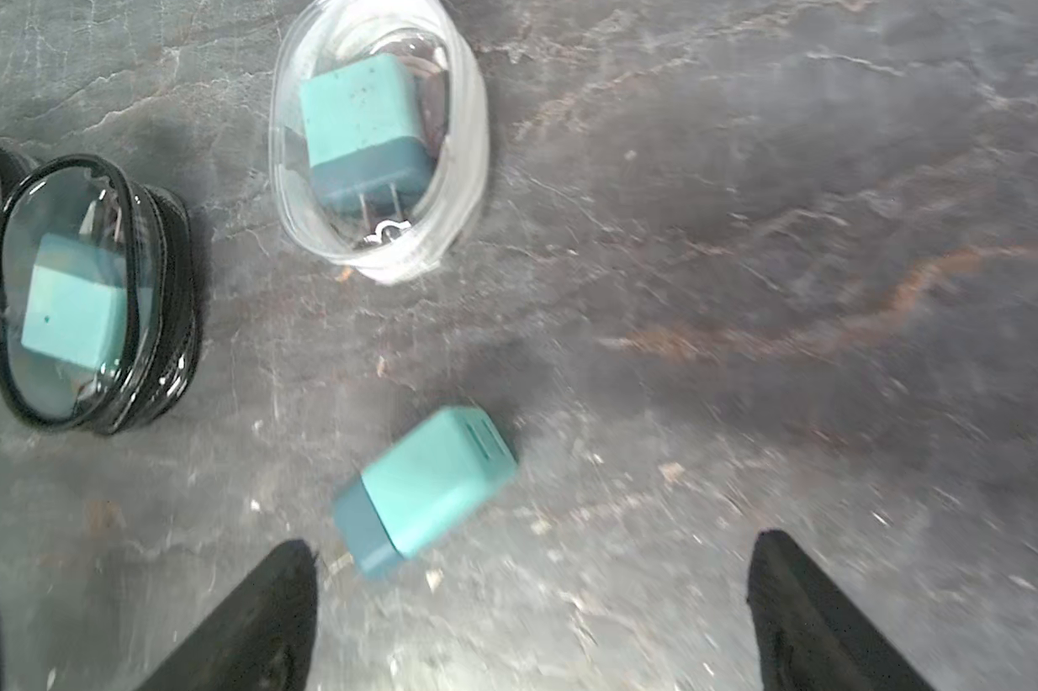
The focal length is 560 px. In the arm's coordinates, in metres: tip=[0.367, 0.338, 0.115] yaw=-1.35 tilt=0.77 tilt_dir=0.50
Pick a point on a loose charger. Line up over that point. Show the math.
Loose charger: pixel (430, 489)
Going straight down, the gripper lands at: (603, 511)
Offset right in the image ~ -0.044 m
Offset up in the image ~ 0.008 m
Image right, in the arm's axes = (cos(yaw), sin(yaw)) = (cos(-1.35), sin(-1.35)) = (0.219, -0.976)
Image up, in the arm's axes = (-sin(yaw), cos(yaw)) = (0.976, 0.219)
Move = offset right * image right + offset up * image up = -0.044 * (0.219, -0.976) + 0.008 * (0.976, 0.219) = (-0.002, 0.045) m
Goal = tip + move = (0.367, 0.338) + (-0.002, 0.045) = (0.365, 0.383) m
Distance to move = sqrt((-0.002)**2 + 0.045**2) = 0.045 m
Lined up already (within 0.02 m)? 0.045 >= 0.02, so no
